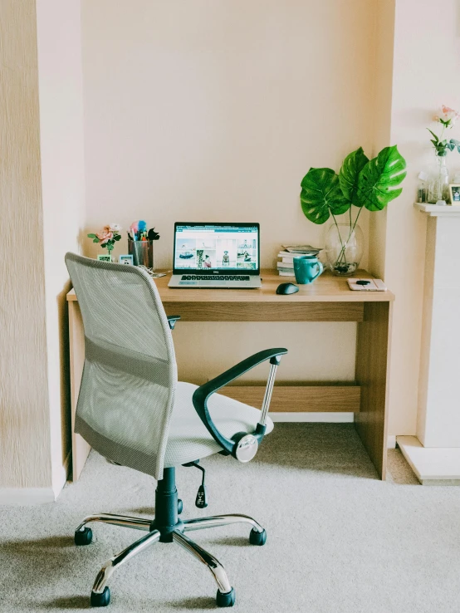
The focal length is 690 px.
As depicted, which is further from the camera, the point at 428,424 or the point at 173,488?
the point at 428,424

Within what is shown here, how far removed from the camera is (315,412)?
3.49 metres

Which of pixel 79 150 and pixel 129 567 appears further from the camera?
pixel 79 150

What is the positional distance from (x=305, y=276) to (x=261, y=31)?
47.2 inches

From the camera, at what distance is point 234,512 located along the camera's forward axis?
8.71 ft

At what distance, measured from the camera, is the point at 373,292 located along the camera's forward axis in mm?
2871

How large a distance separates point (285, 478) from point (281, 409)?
1.71 feet

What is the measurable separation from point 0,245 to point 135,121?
108 centimetres

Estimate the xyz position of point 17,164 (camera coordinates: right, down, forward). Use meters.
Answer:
(-0.76, -0.51, 2.48)

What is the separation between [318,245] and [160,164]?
2.84 feet

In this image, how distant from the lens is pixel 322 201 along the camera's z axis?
323 centimetres

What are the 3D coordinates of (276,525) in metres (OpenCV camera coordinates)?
(0.17, 0.81, 2.56)

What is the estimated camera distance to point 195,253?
10.4 ft

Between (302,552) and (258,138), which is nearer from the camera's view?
(302,552)

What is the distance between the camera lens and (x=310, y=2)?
322 centimetres

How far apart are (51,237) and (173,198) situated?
867mm

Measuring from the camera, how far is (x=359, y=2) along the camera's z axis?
322 centimetres

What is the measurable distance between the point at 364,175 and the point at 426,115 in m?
0.38

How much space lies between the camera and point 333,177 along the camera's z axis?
3229mm

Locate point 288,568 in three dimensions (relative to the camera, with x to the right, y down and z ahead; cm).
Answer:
(19, 87, 229)

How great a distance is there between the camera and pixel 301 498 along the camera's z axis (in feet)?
9.06
